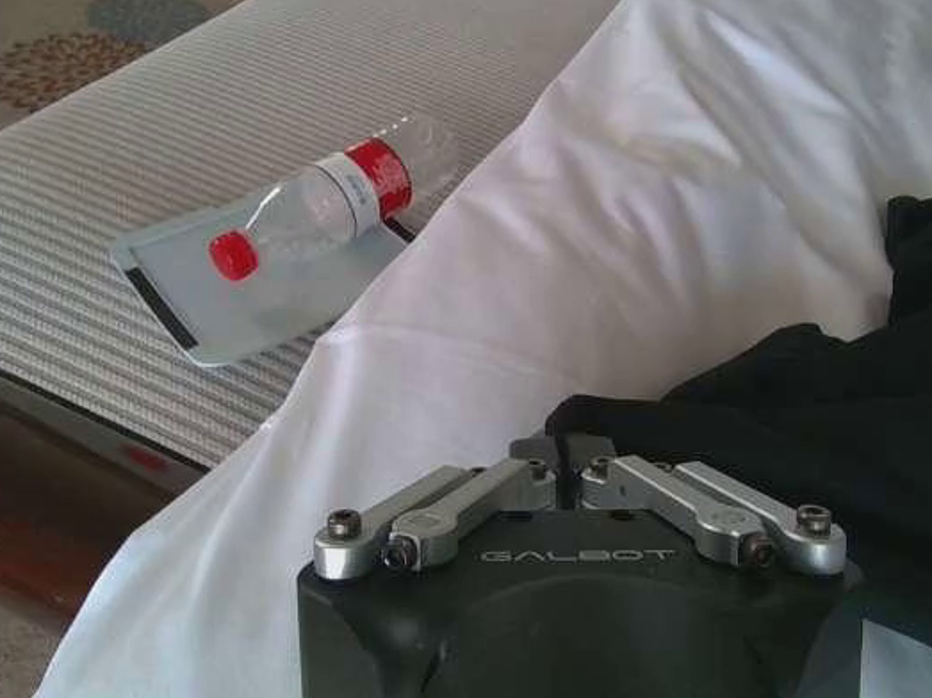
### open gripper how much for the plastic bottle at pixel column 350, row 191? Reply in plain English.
The estimated width of the plastic bottle at pixel column 350, row 191 is 5.8 centimetres.

